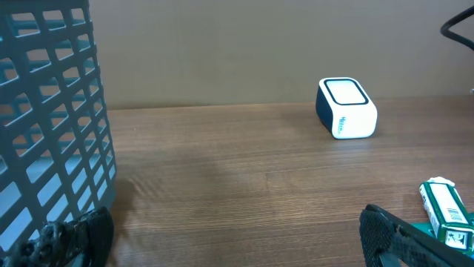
Which of the small green box at x=452, y=223 and the small white box at x=346, y=110 is closer to the fingertips of the robot arm? Reply in plain English.
Answer: That would be the small green box.
